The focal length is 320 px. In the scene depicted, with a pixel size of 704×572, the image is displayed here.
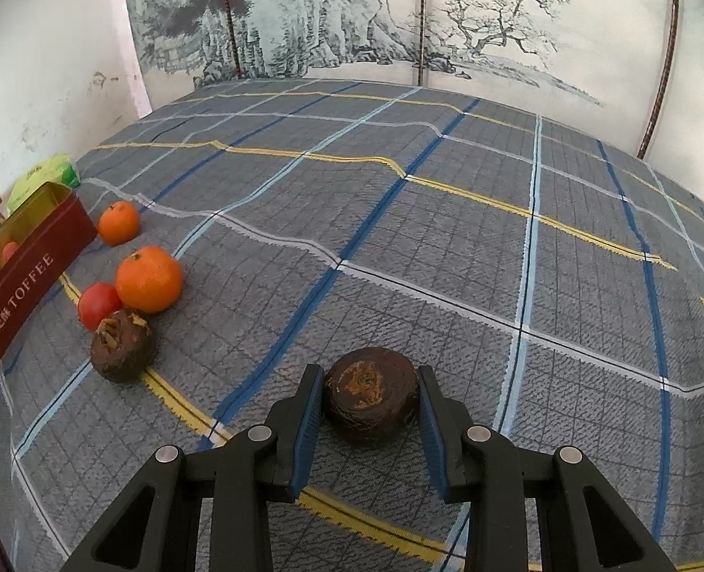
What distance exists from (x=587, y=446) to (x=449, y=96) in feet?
1.617

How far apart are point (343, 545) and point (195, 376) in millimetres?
98

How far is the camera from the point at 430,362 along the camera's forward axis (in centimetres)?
13.2

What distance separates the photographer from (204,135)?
1.143 feet

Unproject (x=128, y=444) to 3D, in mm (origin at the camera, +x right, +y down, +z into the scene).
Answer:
(-106, 73, 106)

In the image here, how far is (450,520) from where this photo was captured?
0.286ft

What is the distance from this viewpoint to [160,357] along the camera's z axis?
0.138 metres

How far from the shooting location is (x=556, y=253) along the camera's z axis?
0.176 m

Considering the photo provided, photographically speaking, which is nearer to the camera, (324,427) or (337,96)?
(324,427)

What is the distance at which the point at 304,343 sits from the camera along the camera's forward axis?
14.2 cm

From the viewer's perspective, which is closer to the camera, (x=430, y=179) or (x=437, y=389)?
(x=437, y=389)

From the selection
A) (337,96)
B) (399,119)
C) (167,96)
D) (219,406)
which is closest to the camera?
(219,406)

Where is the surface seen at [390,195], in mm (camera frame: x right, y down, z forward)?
(27, -66, 220)

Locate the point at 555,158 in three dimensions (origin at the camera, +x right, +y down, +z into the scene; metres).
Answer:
(0.226, -0.145, 0.278)

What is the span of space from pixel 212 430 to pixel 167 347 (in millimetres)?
54

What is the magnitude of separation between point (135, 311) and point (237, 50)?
83.0cm

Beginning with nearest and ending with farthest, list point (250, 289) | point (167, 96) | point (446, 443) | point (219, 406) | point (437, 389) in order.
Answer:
point (446, 443) → point (437, 389) → point (219, 406) → point (250, 289) → point (167, 96)

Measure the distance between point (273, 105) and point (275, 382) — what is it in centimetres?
42.9

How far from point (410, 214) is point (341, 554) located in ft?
0.632

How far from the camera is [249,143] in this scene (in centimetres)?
30.7

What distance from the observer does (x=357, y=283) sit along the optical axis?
165mm

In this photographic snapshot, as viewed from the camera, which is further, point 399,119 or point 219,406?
point 399,119

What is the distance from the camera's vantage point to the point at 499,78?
1.534 ft
